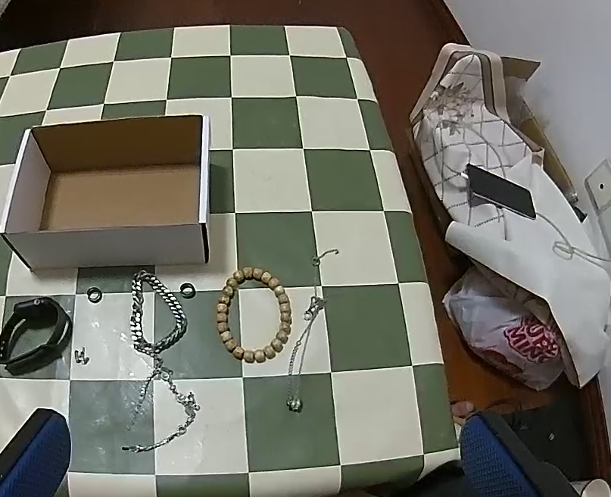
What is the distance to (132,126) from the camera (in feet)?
1.358

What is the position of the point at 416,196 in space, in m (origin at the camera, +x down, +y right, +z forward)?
(-0.120, 0.253, 1.046)

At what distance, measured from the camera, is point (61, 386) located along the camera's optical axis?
35.2 centimetres

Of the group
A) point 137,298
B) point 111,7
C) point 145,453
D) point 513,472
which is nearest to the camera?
point 513,472

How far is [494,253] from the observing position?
29.63 inches

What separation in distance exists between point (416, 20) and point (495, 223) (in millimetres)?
968

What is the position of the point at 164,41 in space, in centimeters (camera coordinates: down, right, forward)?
(-28.2, -18.3, 56.5)

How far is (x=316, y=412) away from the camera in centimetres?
37.8

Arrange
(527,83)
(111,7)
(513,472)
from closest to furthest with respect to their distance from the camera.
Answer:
(513,472)
(527,83)
(111,7)

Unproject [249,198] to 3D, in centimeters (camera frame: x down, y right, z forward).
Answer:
(-5.1, -5.6, 46.6)

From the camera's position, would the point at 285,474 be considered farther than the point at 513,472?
Yes

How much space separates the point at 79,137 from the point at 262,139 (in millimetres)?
196

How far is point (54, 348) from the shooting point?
0.365 m

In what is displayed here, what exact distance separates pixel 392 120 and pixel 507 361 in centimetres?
67.3

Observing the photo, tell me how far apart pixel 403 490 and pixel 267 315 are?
0.709 feet

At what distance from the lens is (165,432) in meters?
0.351

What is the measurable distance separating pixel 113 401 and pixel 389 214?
324mm

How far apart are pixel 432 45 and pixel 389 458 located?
135.8 cm

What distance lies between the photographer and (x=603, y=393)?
802mm

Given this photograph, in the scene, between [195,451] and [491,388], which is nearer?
[195,451]

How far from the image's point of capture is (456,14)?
1.318 meters

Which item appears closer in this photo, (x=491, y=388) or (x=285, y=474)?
(x=285, y=474)

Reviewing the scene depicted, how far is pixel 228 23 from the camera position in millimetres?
1280
